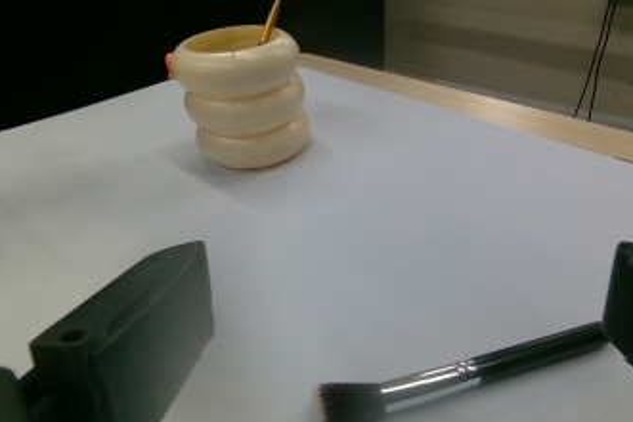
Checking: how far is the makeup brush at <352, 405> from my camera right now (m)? roughly 0.17m
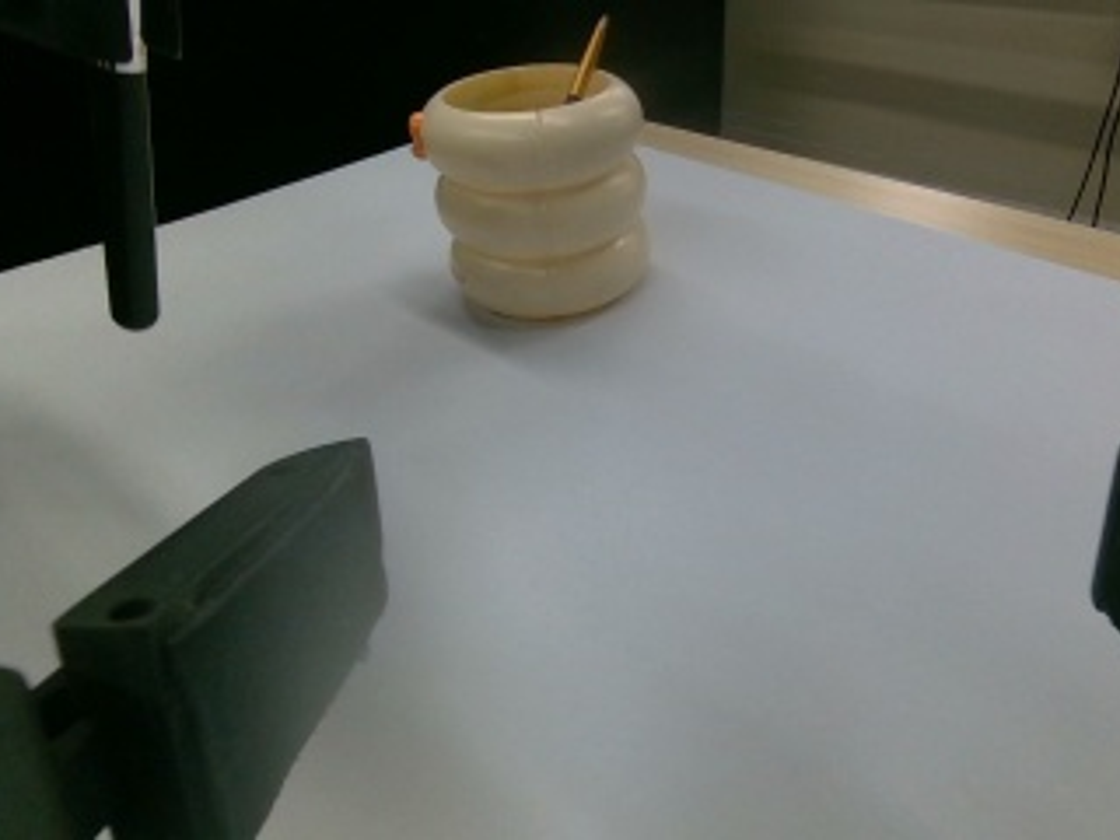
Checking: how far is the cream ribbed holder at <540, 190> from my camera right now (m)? roughly 0.33m
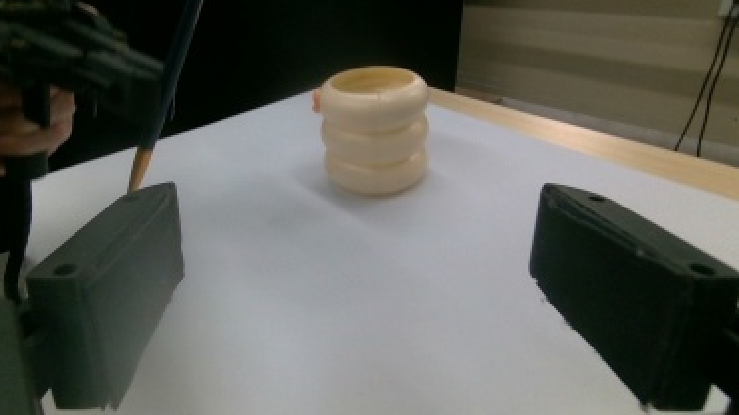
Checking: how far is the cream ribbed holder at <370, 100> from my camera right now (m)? roughly 0.36m
